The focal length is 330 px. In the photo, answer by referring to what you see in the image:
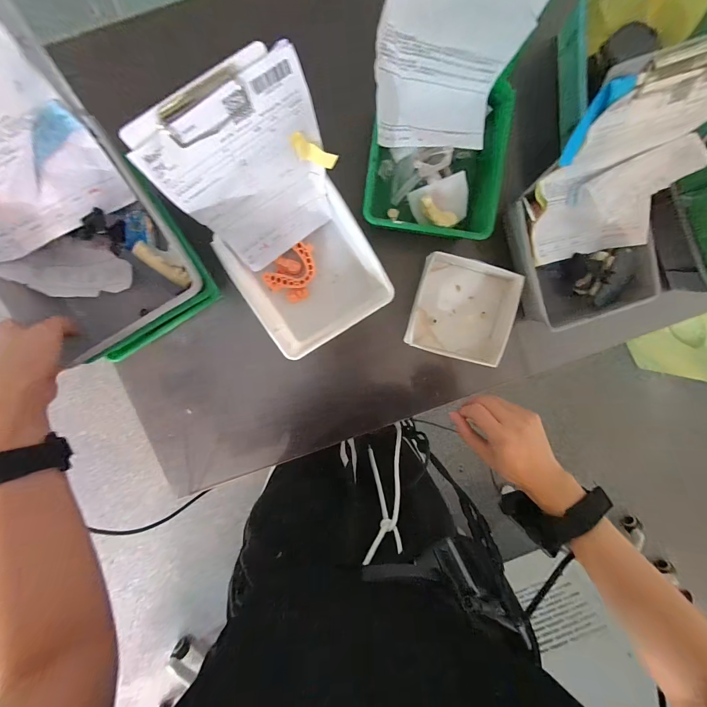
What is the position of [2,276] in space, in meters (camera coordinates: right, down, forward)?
(-0.312, -0.069, 0.290)

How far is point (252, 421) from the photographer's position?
0.532m

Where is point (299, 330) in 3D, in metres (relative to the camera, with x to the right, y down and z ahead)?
(-0.075, -0.032, 0.456)

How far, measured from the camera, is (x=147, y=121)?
23.9 cm

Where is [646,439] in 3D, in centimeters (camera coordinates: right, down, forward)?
(146.4, 43.0, 163.1)

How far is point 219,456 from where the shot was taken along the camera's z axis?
1.673ft

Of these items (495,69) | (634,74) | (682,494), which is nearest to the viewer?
(634,74)

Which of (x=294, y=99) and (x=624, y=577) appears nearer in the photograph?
(x=294, y=99)

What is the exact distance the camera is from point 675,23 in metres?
0.399

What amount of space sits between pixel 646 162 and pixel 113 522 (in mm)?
1858

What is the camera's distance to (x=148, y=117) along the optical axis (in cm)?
23.8

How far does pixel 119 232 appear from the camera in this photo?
0.337m

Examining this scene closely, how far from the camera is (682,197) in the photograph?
0.401 metres

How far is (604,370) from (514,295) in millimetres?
1531

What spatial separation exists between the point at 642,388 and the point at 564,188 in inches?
63.61

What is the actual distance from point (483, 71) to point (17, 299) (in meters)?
0.522

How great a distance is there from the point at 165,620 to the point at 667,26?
231.7 centimetres

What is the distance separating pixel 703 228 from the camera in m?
0.405

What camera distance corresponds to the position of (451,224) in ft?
1.373

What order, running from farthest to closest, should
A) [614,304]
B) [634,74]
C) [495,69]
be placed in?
1. [614,304]
2. [495,69]
3. [634,74]

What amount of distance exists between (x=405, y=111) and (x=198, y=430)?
1.691 ft

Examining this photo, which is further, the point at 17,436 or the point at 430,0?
the point at 430,0
